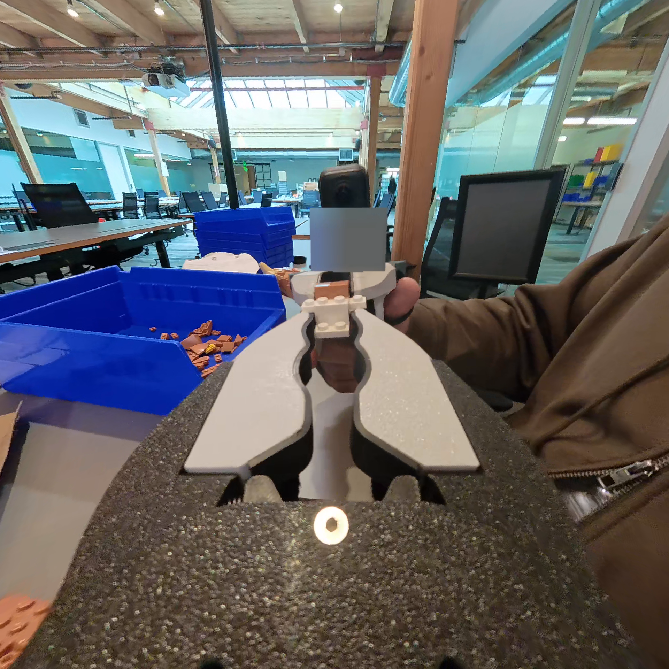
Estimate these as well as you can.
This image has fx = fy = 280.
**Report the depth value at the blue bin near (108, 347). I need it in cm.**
25.0 cm

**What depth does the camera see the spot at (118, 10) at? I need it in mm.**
3830 mm

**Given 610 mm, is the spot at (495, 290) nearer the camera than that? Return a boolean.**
false

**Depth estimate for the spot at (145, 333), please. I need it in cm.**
46.5 cm

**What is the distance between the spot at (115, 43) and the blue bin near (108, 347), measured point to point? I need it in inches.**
288.7 in

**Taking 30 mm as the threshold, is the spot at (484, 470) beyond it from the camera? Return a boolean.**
true

